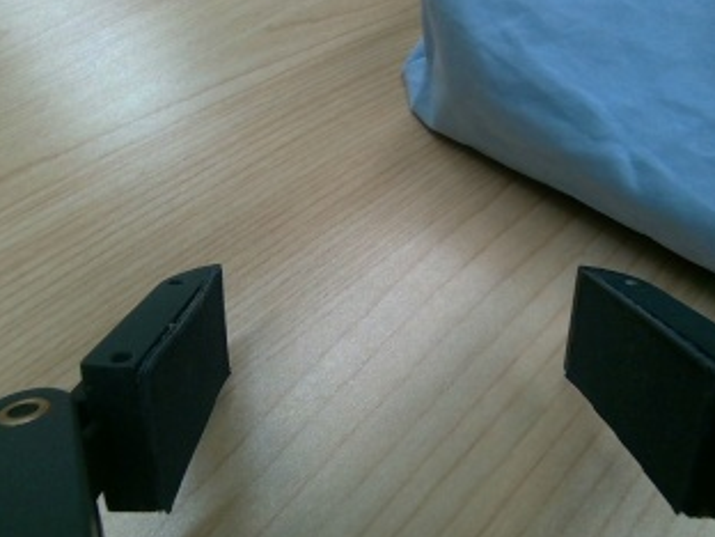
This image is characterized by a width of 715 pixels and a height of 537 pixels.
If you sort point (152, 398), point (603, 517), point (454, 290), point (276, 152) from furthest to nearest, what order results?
point (276, 152)
point (454, 290)
point (603, 517)
point (152, 398)

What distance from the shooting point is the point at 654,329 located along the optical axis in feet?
0.235

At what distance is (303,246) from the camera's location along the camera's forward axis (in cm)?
12.6

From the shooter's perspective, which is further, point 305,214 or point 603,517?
point 305,214

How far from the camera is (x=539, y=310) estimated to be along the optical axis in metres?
0.117

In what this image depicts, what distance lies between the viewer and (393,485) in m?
0.098

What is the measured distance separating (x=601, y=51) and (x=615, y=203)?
33 mm

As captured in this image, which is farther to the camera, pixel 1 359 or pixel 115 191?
pixel 115 191

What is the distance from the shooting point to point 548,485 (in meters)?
0.099

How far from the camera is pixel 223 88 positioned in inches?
6.07

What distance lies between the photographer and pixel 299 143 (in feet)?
0.472

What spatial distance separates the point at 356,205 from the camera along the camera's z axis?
0.133m

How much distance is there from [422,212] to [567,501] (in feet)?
0.242

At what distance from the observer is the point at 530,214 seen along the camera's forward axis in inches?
5.26

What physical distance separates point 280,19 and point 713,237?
147 millimetres

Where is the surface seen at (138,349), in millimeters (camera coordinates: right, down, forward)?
(-29, 11, 65)

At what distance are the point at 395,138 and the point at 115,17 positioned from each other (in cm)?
10.9

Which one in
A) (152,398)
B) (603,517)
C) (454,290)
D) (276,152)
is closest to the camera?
(152,398)

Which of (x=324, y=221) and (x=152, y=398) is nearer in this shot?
(x=152, y=398)

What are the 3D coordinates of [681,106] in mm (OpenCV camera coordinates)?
(68, -34, 104)

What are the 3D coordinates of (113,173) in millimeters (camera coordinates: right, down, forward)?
(-67, -26, 135)

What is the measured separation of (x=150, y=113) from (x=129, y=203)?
0.110ft

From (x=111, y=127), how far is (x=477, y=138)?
105mm
